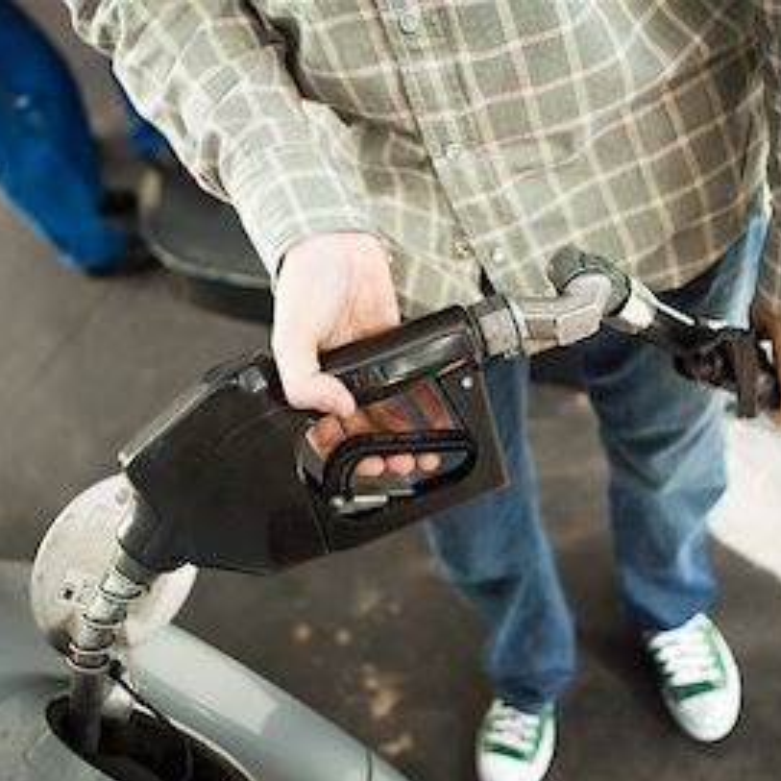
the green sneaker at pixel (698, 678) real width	0.10 meters.
